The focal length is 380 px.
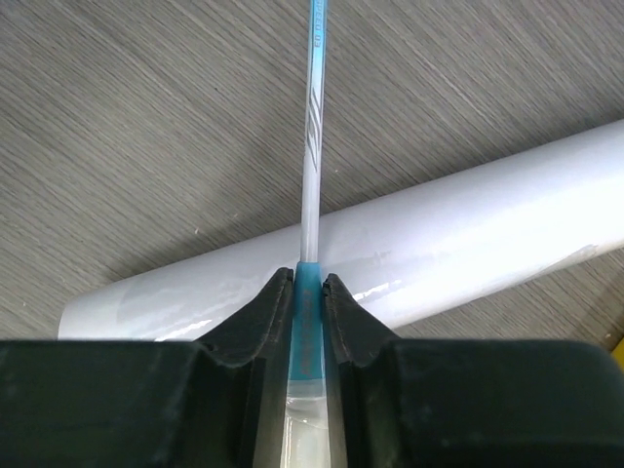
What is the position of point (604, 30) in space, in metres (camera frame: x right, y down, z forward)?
(0.172, -0.120, 0.224)

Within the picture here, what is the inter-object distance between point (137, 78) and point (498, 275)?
205mm

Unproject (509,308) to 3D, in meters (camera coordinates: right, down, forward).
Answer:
(0.127, 0.049, 0.246)

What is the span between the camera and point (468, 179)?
0.618 feet

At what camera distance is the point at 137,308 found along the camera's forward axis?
0.529 feet

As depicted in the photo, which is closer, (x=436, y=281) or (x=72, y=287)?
(x=436, y=281)

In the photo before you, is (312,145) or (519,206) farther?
(519,206)

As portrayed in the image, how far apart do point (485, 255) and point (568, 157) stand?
68 millimetres

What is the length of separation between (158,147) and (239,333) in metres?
0.154

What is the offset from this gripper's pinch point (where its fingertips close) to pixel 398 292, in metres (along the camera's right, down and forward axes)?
(0.040, 0.008, 0.020)

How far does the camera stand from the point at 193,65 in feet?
0.655

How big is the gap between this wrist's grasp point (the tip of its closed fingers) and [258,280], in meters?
0.026

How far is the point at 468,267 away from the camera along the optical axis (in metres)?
0.172

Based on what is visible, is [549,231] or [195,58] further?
[195,58]

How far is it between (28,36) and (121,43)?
4.3 cm

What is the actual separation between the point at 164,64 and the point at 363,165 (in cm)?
11.9

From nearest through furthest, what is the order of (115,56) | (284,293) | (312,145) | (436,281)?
(284,293), (312,145), (436,281), (115,56)

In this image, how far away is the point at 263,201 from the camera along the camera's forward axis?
21.5 cm

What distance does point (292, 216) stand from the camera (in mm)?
219

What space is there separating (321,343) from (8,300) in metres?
0.185

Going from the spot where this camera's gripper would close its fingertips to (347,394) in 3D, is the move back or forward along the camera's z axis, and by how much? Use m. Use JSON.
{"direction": "back", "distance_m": 0.099}

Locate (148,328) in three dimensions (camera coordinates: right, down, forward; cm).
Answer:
(-6.9, 3.9, 15.9)

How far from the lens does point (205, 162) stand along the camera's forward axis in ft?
0.683

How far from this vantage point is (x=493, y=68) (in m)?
0.219

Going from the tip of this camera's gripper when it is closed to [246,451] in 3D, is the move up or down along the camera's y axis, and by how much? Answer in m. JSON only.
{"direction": "down", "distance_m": 0.018}

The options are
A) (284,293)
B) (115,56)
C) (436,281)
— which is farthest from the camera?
(115,56)

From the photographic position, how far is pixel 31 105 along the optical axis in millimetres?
193
